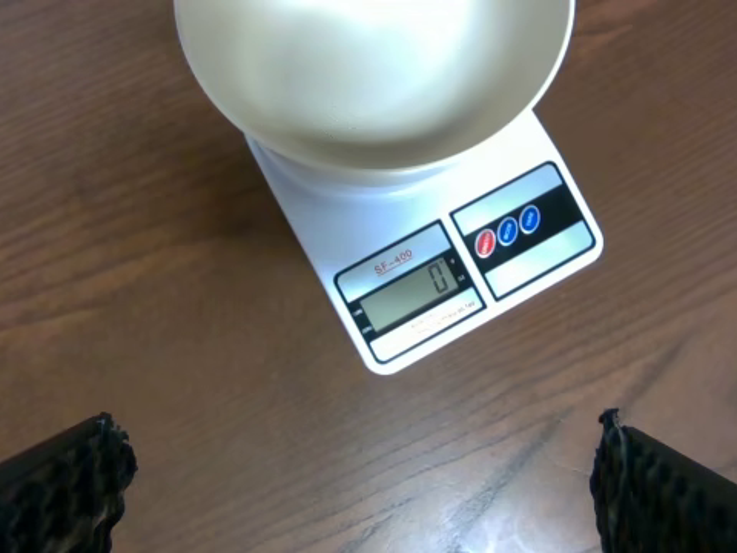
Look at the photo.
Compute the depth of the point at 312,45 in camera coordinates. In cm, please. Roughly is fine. That's 27 centimetres.
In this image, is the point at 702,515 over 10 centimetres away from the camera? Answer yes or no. No
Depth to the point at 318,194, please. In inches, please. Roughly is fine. I'd say 11 inches.
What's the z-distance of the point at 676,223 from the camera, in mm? Somewhere near 298 millimetres.
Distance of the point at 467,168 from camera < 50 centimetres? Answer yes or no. Yes
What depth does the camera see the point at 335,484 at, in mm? Close to 273 millimetres.
